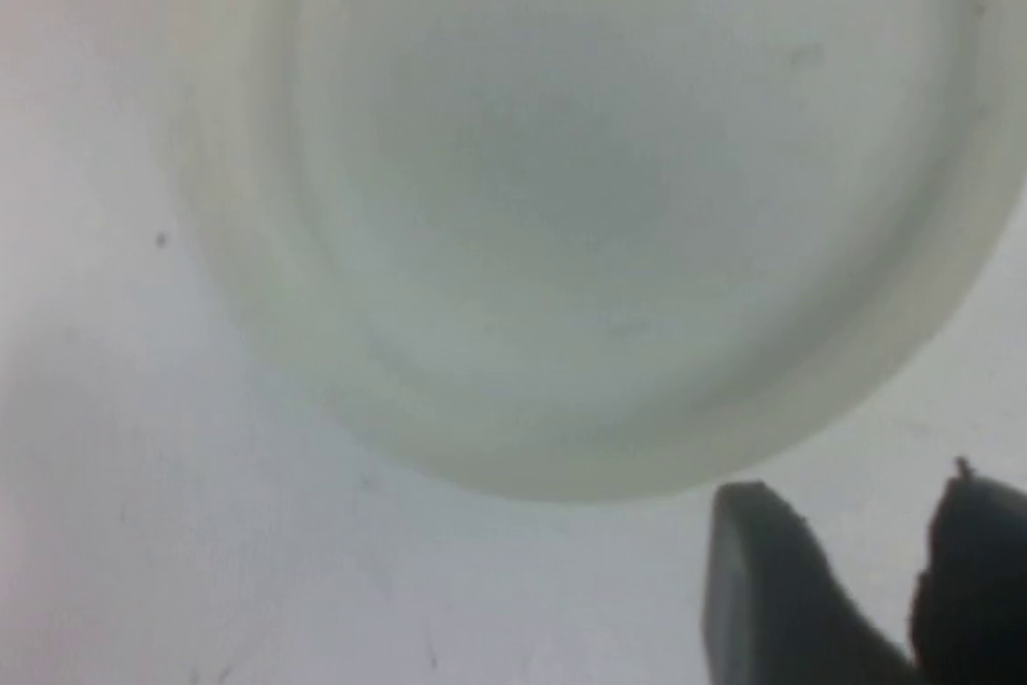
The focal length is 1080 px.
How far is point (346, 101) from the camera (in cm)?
26.5
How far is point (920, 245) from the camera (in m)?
0.202
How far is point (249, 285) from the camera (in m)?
0.286
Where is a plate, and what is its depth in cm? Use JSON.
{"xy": [598, 183], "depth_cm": 23.3}
